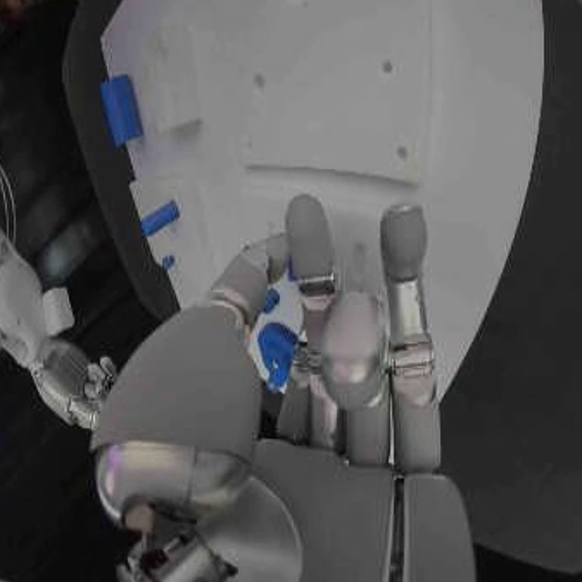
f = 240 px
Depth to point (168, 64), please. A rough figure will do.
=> 119 millimetres
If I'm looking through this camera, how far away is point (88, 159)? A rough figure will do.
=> 358 millimetres
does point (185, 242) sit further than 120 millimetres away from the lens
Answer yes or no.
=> yes
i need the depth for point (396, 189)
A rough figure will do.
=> 108 millimetres
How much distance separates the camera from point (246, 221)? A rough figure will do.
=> 174 millimetres
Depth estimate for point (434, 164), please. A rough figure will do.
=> 92 millimetres
